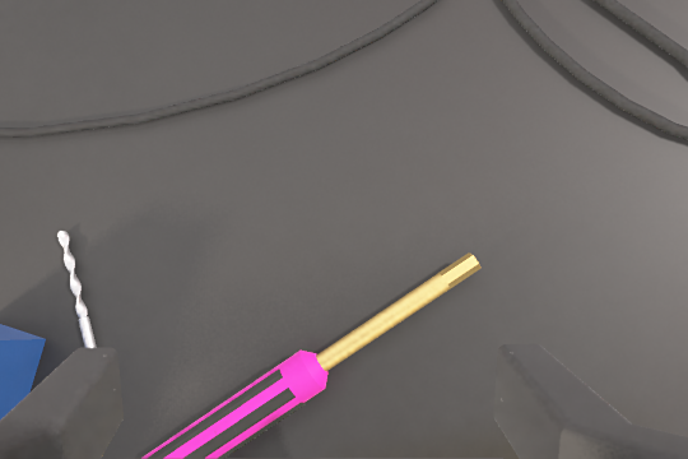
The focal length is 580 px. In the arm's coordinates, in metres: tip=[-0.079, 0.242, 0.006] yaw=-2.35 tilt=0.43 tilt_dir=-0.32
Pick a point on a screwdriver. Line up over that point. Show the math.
Screwdriver: pixel (294, 380)
Spot straight below the gripper: (354, 361)
Gap right in the picture ≈ -0.015 m
Gap up in the picture ≈ -0.005 m
Picture right, in the arm's axes = (cos(yaw), sin(yaw)) = (cos(-2.35), sin(-2.35)) = (-0.703, -0.711)
Picture up, in the arm's axes = (-sin(yaw), cos(yaw)) = (0.711, -0.703)
Move = gap right · picture right + gap up · picture up = -0.015 · (-0.703, -0.711) + (-0.005) · (0.711, -0.703) = (0.007, 0.014) m
New position = tip + move = (-0.079, 0.242) + (0.007, 0.014) = (-0.072, 0.256) m
Distance to move = √(0.007² + 0.014²) = 0.016 m
Lined up already (within 0.02 m)? 0.016 < 0.02, so yes
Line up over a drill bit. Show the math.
Drill bit: pixel (77, 292)
Spot straight below the gripper: (354, 361)
Gap right in the picture ≈ -0.090 m
Gap up in the picture ≈ 0.021 m
Picture right, in the arm's axes = (cos(yaw), sin(yaw)) = (cos(-2.35), sin(-2.35)) = (-0.703, -0.711)
Picture up, in the arm's axes = (-sin(yaw), cos(yaw)) = (0.711, -0.703)
Move = gap right · picture right + gap up · picture up = -0.090 · (-0.703, -0.711) + 0.021 · (0.711, -0.703) = (0.078, 0.049) m
New position = tip + move = (-0.079, 0.242) + (0.078, 0.049) = (-0.001, 0.291) m
Distance to move = √(0.078² + 0.049²) = 0.092 m
Lined up already (within 0.02 m)? 0.092 ≥ 0.02, so no
